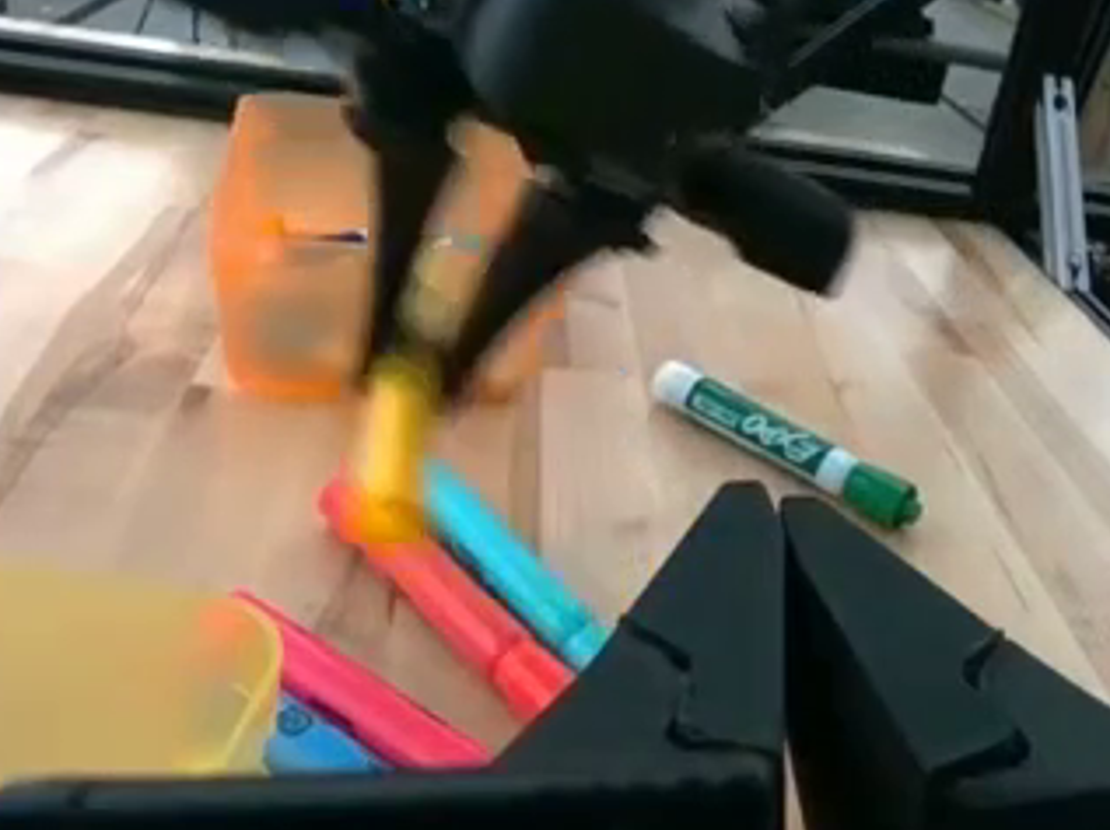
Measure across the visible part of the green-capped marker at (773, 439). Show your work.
Real size ≈ 12.0 cm
Opposite edges: (657, 378), (920, 517)
Size in pixels = √((920 - 657)² + (517 - 378)²) = 297 px
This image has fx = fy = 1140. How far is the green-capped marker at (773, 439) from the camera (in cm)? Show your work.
Distance = focal length × real size / size in pixels = 1140 × 12.0 / 297 = 46.1 cm
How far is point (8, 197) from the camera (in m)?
0.543
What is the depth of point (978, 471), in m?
0.471
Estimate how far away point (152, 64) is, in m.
0.707
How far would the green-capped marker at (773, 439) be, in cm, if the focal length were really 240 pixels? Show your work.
Distance = focal length × real size / size in pixels = 240 × 12.0 / 297 = 9.7 cm
